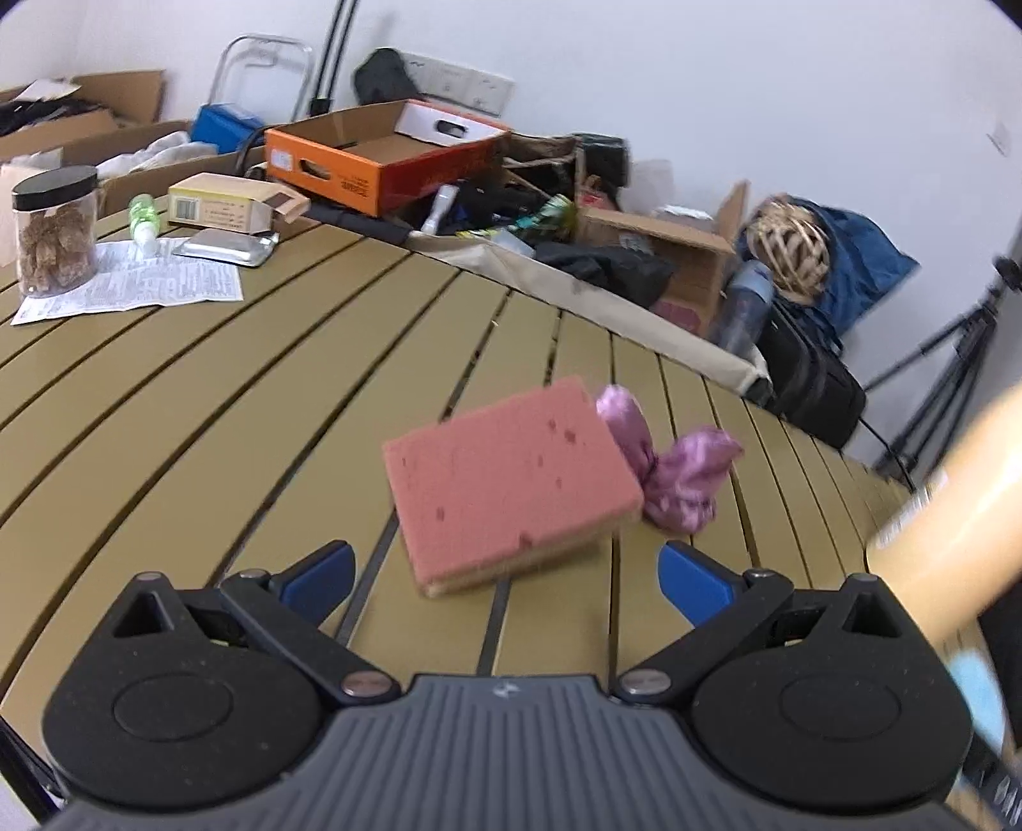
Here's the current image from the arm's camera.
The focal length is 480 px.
If this scene were split into depth-ordered layers for compositing, would the layer for the foil pouch sit above the layer for the pink sponge? no
If you extend the line from the foil pouch through the pink sponge beyond the pink sponge, does it keep heading left or right horizontally? right
Would pulling the pink sponge toward the foil pouch mean dragging it to the left in the image? yes
With col = 1 - int(2 * x / width), which index would the crumpled purple cloth at (678, 473) get, column 0 or column 1? column 0
If the hand sits mid-frame, which side of it, left or right, has less room to spare because of the crumpled purple cloth at (678, 473)? right
